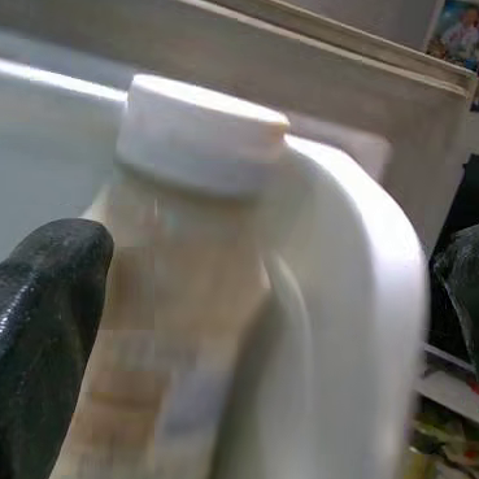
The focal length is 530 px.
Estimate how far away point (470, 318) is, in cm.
9.1
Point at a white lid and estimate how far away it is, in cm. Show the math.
Pixel: (190, 135)
Opposite edges: (125, 117), (276, 160)
Span in pixels = √((276 - 125)² + (160 - 117)²) = 157 px
Actual span ≈ 3.4 cm
Depth = focal length · actual span / span in pixels = 530 · 3.4 / 157 = 11.5 cm
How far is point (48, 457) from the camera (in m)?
0.07
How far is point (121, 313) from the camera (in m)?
0.11
